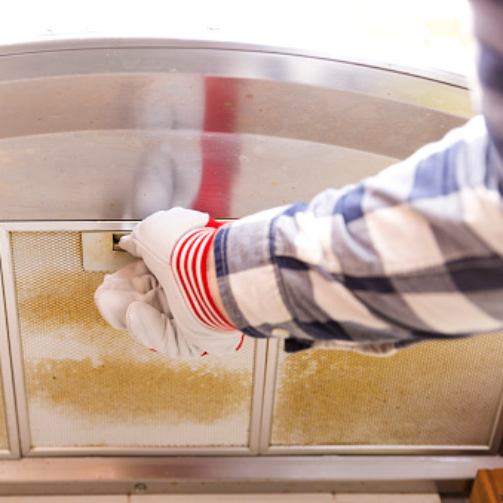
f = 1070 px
What's the range from the camera to the red striped cuff at (x=198, y=278) (centimetres)?
Roughly 90.2 centimeters.
What's the range from the camera to the shirt cuff at (x=251, y=276) (centimetres)?
Roughly 82.8 centimeters.
What's the range from the camera to the white glove at (x=171, y=291) (centimetres)?
Roughly 100.5 centimeters.
What's the range from the camera to the greasy mesh filter at (x=112, y=365) (centimetres)?
Roughly 123.0 centimeters.
